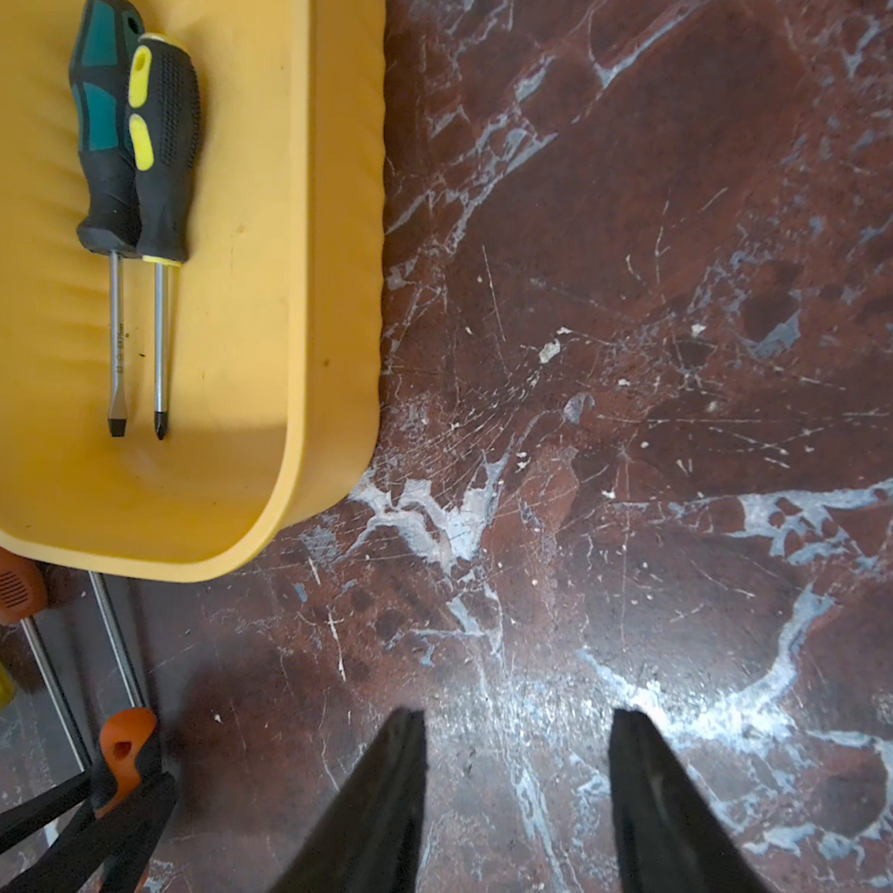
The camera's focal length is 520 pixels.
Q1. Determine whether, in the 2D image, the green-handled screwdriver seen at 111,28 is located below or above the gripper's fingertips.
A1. In the 2D image, the green-handled screwdriver seen at 111,28 is above the gripper's fingertips.

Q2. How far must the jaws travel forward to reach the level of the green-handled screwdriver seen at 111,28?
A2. Something like 19.9cm.

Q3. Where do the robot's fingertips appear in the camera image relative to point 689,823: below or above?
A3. The robot's fingertips appear above point 689,823 in the camera image.

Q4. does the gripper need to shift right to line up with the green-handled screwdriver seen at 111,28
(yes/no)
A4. No

